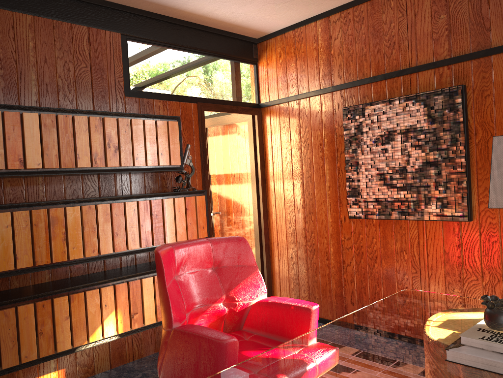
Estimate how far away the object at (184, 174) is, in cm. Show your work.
Endpoints: (187, 144), (189, 190)
Actual size ≈ 34.7 cm
Apparent size = √((189 - 187)² + (190 - 144)²) = 46 px
Focal length ≈ 440 px
Distance = focal length × actual size / apparent size = 440 × 34.7 / 46 = 331.9 cm
